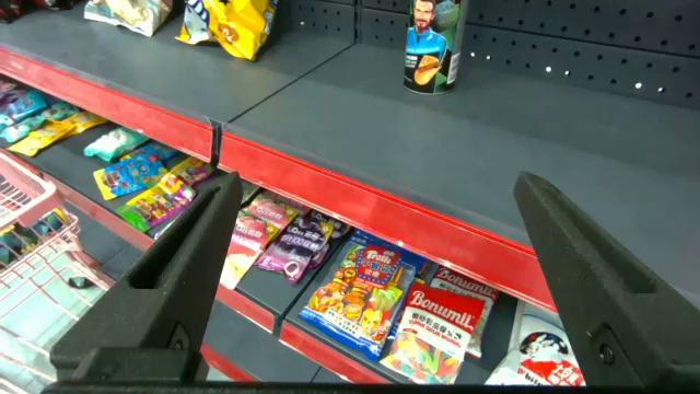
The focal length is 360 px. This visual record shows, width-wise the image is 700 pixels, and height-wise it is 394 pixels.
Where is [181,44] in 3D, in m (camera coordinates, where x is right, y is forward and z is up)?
(-0.276, 0.579, 0.247)

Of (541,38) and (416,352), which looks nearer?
(541,38)

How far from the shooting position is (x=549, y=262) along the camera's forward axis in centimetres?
10.4

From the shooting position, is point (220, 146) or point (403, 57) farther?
point (403, 57)

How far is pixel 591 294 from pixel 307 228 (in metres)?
0.751

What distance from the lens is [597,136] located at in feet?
1.212

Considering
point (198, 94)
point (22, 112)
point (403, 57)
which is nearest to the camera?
point (198, 94)

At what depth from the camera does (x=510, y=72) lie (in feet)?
1.588

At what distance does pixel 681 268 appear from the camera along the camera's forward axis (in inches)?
9.65

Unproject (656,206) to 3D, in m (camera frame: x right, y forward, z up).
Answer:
(0.248, 0.292, -0.008)

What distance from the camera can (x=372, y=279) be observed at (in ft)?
2.269

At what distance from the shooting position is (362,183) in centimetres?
31.6

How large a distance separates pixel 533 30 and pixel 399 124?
0.749 ft

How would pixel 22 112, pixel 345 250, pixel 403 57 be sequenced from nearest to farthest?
1. pixel 403 57
2. pixel 345 250
3. pixel 22 112

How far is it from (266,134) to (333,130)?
0.067 m

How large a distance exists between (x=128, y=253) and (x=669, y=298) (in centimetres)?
147.9

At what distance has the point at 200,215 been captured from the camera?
10.2 centimetres

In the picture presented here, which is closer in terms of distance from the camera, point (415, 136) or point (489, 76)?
point (415, 136)

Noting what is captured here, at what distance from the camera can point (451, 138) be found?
0.362 m

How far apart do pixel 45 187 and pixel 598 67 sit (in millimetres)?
869

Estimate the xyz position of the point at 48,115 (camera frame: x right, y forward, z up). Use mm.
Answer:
(-1005, 1183, 269)

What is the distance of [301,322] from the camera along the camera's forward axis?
655mm

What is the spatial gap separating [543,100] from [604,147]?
0.102 m
